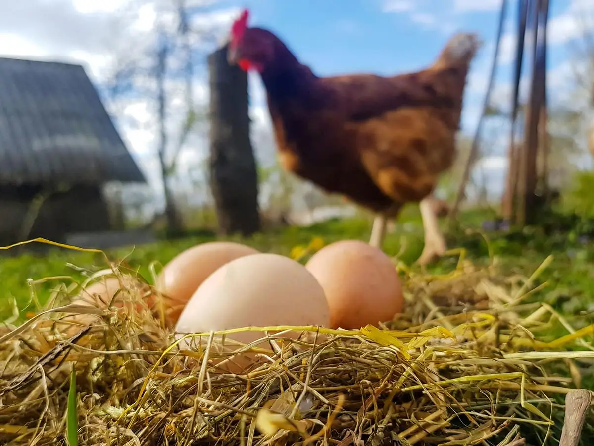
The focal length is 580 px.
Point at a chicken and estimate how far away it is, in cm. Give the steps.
Pixel: (363, 126)
Opposite edges: (227, 54), (446, 169)
Apparent size = √((446 − 227)² + (169 − 54)²) = 247 px
True size ≈ 33.0 cm
Depth = focal length × true size / apparent size = 580 × 33.0 / 247 = 77.5 cm
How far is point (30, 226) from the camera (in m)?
0.79
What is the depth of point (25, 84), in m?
0.70
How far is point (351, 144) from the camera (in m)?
0.74
